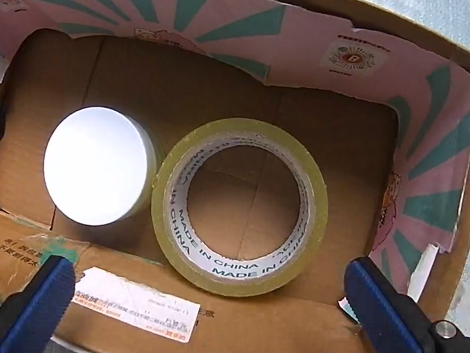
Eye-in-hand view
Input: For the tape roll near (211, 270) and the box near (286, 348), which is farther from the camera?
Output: the tape roll
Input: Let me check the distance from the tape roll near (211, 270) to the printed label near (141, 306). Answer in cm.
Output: about 4.4 centimeters
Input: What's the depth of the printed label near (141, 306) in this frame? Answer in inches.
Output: about 5.9 inches
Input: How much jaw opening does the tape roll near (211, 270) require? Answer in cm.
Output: about 9.4 centimeters
